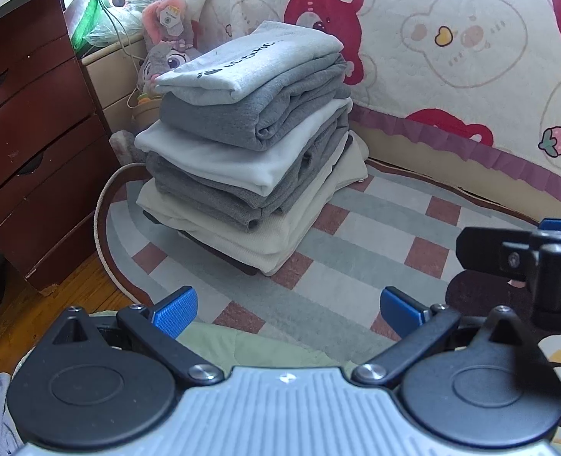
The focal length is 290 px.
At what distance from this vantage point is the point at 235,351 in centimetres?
36.7

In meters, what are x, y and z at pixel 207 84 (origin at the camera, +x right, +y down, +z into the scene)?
(-0.085, -0.167, 0.295)

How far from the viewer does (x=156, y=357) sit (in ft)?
0.222

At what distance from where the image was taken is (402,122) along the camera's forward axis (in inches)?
20.96

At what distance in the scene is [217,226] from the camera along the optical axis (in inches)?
15.85

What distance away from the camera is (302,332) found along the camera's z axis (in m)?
0.394

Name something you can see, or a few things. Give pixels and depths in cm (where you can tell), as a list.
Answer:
- rug [378,230]: 50.6 cm
- dresser [33,138]

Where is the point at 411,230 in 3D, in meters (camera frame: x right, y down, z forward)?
(0.244, 0.005, 0.494)

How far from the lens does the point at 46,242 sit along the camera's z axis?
1.504 feet

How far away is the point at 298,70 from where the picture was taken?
1.076 ft

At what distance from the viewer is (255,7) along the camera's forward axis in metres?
0.534

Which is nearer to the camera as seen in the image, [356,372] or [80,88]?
[356,372]

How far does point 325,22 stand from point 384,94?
19.8 centimetres

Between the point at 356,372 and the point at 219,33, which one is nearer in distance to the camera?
the point at 356,372

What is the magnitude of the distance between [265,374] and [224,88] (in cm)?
30.4

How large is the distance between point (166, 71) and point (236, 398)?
2.431 feet

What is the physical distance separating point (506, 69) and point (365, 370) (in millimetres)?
560
